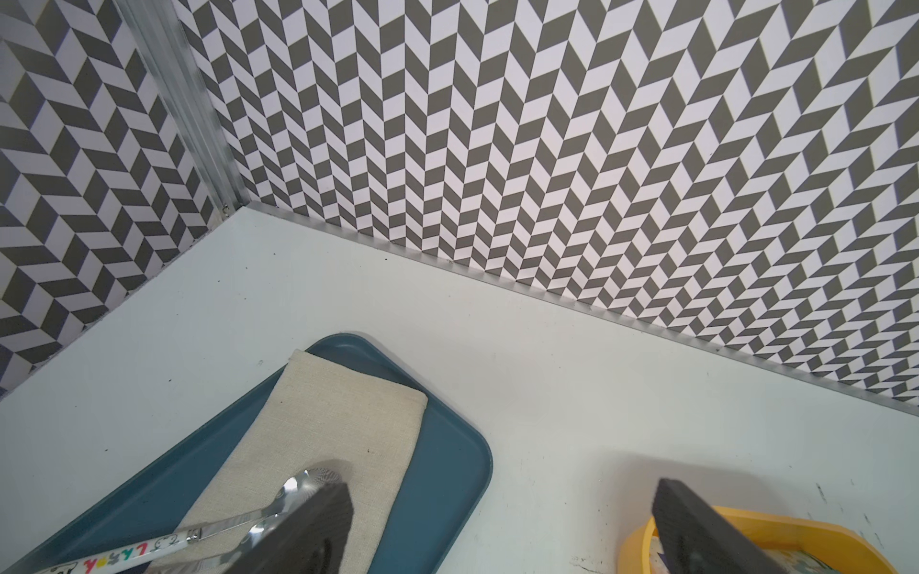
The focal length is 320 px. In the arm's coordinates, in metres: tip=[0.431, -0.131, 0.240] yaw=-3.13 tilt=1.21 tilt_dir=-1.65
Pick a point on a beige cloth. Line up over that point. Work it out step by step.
Beige cloth: pixel (340, 419)
Going straight down, the gripper lands at: (415, 561)
Error right in the image ≈ -0.085 m
Error up in the image ≈ 0.098 m
Image right, in the arm's axes = (cos(yaw), sin(yaw)) = (cos(-3.13), sin(-3.13)) = (-1.000, -0.012)
Image up, in the arm's axes = (-sin(yaw), cos(yaw)) = (0.012, -1.000)
Move = error right · image right + error up · image up = -0.085 · (-1.000, -0.012) + 0.098 · (0.012, -1.000) = (0.086, -0.097) m
Goal = tip + move = (0.431, -0.131) + (0.086, -0.097) = (0.517, -0.228) m
Distance to move = √(0.086² + (-0.097)²) = 0.130 m
Lined up before the move (within 0.02 m)? 0.130 ≥ 0.02, so no
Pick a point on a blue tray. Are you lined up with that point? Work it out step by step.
Blue tray: pixel (448, 475)
Going straight down, the gripper lands at: (415, 561)
Error right in the image ≈ 0.023 m
Error up in the image ≈ 0.063 m
Image right, in the arm's axes = (cos(yaw), sin(yaw)) = (cos(-3.13), sin(-3.13)) = (-1.000, -0.012)
Image up, in the arm's axes = (-sin(yaw), cos(yaw)) = (0.012, -1.000)
Move = error right · image right + error up · image up = 0.023 · (-1.000, -0.012) + 0.063 · (0.012, -1.000) = (-0.022, -0.063) m
Goal = tip + move = (0.431, -0.131) + (-0.022, -0.063) = (0.409, -0.194) m
Distance to move = √((-0.022)² + (-0.063)²) = 0.067 m
Lined up (within 0.02 m)? 0.067 ≥ 0.02, so no
